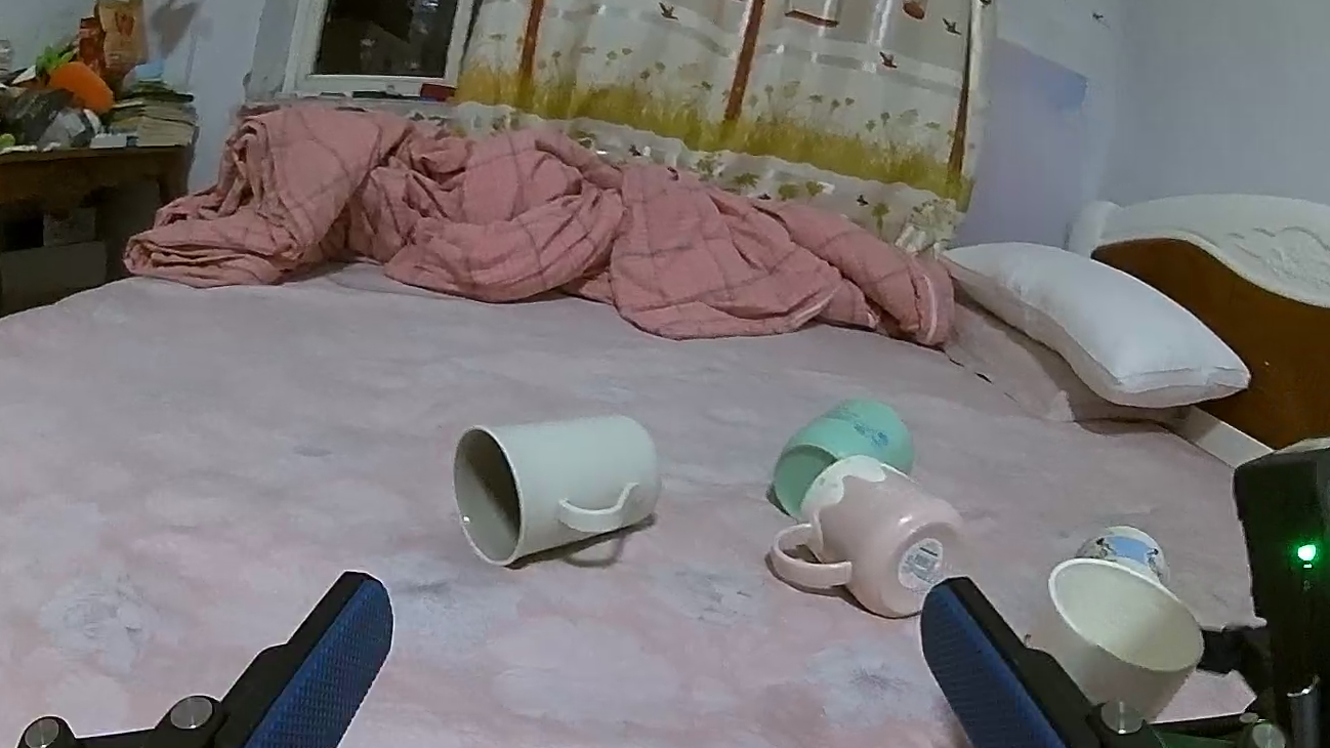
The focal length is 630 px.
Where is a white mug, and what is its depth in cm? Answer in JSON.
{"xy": [553, 487], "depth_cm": 33.0}
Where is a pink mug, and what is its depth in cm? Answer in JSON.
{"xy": [871, 543], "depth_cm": 34.4}
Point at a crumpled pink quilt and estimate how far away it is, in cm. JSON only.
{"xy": [533, 215], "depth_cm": 97.9}
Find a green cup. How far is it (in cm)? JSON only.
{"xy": [845, 446], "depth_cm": 43.2}
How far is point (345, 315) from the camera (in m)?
0.737
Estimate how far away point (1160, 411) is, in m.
0.912
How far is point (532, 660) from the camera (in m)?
0.265
